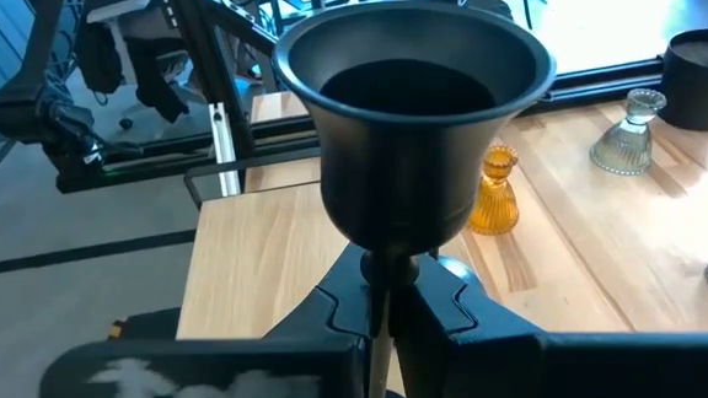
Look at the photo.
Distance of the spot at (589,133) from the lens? 565 mm
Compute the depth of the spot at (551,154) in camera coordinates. 543 mm
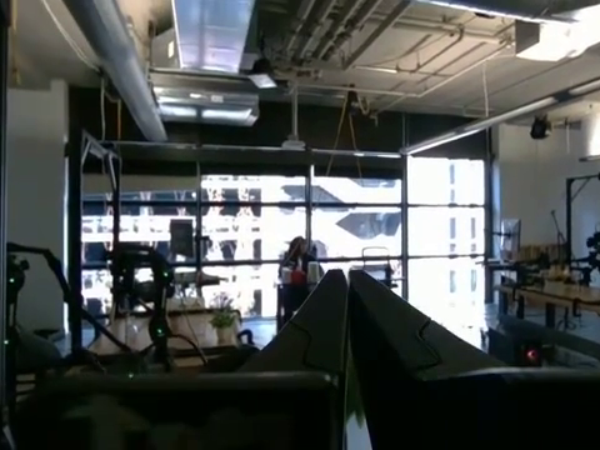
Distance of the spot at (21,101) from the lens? 3780 mm
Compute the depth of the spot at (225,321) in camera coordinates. 2186 mm
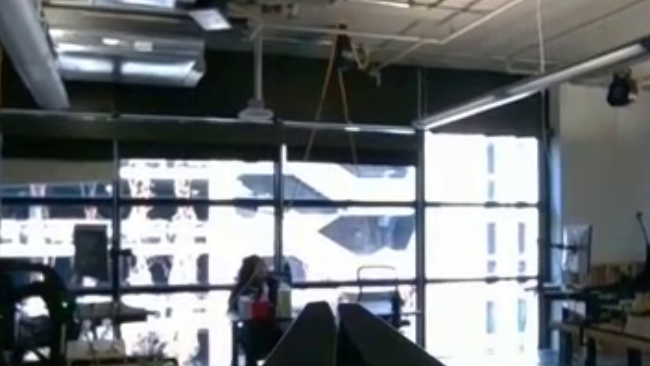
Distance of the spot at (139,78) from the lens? 4432 mm
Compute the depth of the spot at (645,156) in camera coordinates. 5343 mm
